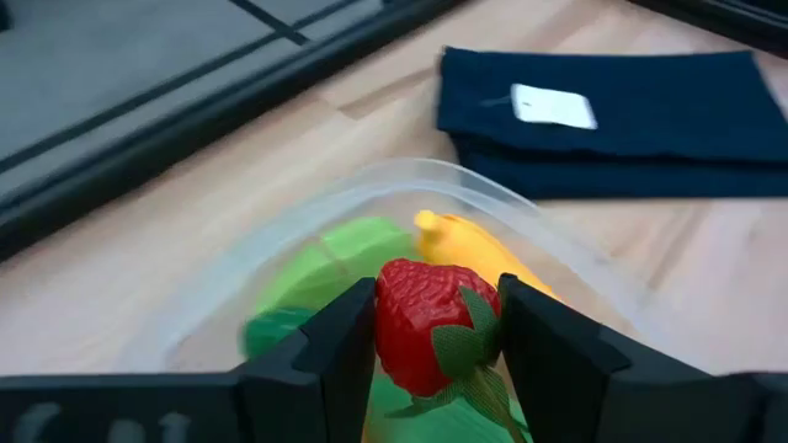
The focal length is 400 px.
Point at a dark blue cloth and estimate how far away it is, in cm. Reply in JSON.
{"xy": [687, 140], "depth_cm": 24.5}
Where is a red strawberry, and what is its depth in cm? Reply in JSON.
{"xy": [420, 299], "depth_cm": 9.3}
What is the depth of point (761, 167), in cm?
24.2
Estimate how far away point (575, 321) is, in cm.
7.6
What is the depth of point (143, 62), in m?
1.669
